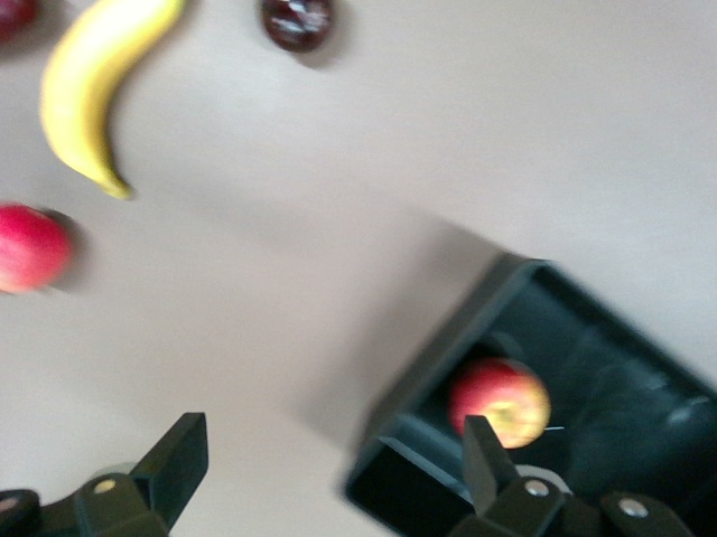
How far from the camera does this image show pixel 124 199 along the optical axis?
41.3 cm

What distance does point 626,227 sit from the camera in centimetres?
37.1

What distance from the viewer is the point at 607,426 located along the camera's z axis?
16.17 inches

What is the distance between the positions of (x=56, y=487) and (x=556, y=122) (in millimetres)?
651

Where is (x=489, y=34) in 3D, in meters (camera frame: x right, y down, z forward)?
(0.103, -0.195, 0.350)

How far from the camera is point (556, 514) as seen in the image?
0.096 metres

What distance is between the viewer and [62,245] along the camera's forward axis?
40.5 cm

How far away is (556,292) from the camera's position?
388 mm

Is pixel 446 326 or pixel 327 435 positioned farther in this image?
pixel 327 435

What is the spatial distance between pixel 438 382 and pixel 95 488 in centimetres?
35.0

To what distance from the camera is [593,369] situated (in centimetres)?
40.0

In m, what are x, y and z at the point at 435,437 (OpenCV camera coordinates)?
(0.073, 0.165, 0.434)

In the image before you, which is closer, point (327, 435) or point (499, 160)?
point (499, 160)

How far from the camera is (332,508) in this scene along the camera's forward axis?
46.6 centimetres

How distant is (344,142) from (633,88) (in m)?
0.240

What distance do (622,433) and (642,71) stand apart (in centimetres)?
32.3

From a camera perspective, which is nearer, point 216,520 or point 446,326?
point 446,326
